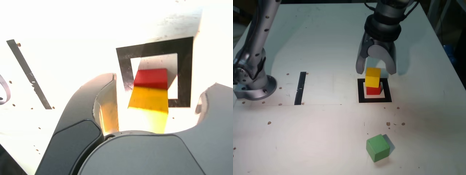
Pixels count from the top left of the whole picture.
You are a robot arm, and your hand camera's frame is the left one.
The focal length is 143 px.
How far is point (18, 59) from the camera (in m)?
0.257
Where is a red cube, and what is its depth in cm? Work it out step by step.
Position in the image: (152, 78)
Opposite edges: (135, 75), (167, 79)
Size in pixels = sqrt((167 - 135)**2 + (79 - 75)**2) = 32 px
Real size ~ 4.2 cm
Depth = focal length * real size / size in pixels = 143 * 4.2 / 32 = 18.8 cm
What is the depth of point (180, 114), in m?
0.225
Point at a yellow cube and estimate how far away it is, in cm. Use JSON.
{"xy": [149, 104], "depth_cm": 14.6}
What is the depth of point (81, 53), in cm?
21.6
